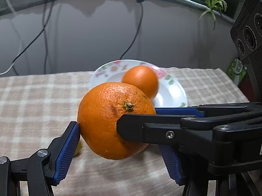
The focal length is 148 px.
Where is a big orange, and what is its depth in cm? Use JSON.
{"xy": [114, 120], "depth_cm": 10.4}
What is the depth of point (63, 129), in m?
0.21
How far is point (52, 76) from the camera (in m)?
0.29
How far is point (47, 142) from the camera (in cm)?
18.4
